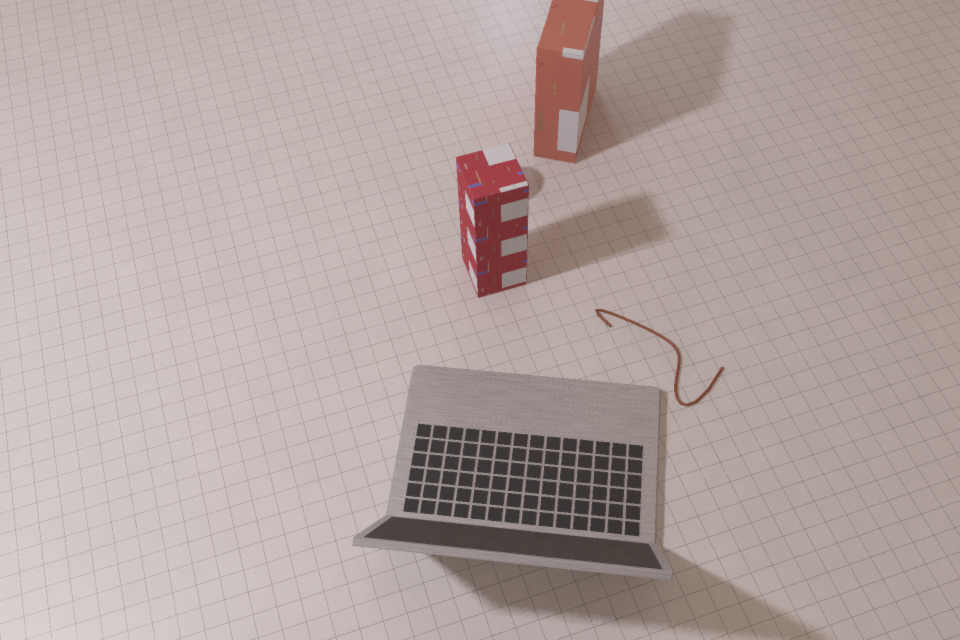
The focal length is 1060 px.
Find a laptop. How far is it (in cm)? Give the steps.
Position in the image: (526, 472)
Edge pixels: (397, 454), (657, 482)
Span in pixels = √((657 − 397)² + (482 − 454)²) = 262 px
True span ≈ 29.9 cm
Depth = focal length × true span / span in pixels = 1060 × 29.9 / 262 = 121.0 cm
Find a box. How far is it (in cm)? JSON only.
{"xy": [566, 76], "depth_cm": 135.5}
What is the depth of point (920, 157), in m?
1.477
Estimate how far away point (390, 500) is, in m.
1.199
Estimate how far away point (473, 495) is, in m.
1.199
